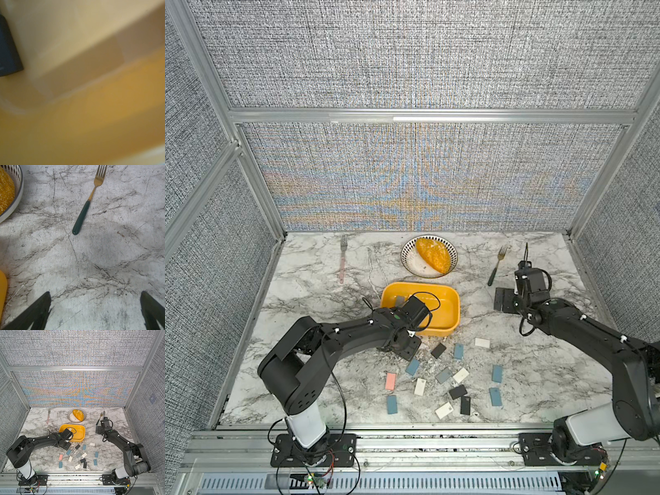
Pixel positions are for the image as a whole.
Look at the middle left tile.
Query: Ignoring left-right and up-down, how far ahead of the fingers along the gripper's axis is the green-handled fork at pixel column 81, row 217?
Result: In the gripper's forward direction, the gap from the tips to the green-handled fork at pixel column 81, row 217 measures 5.9 inches.
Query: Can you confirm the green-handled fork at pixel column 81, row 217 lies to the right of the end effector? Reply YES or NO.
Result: NO
